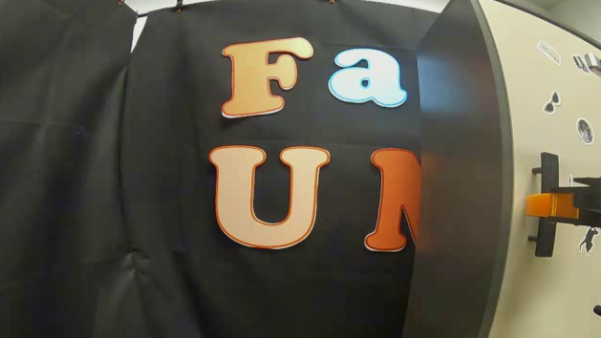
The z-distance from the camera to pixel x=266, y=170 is 84.1 cm.
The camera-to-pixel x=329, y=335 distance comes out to 77.3 cm.
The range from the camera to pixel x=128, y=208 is 76.1 cm.
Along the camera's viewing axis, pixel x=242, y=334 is 79.4 cm out.
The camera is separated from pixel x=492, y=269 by 32.8 cm.
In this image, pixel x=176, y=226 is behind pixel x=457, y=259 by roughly 39.0 cm.
